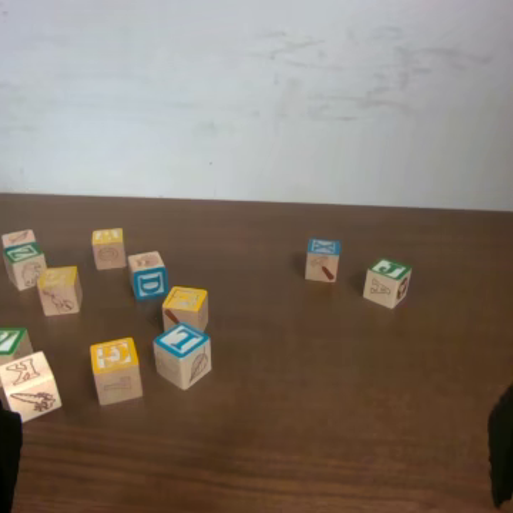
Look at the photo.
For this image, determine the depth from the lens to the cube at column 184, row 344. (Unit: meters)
0.328m
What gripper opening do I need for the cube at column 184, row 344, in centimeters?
4.5cm
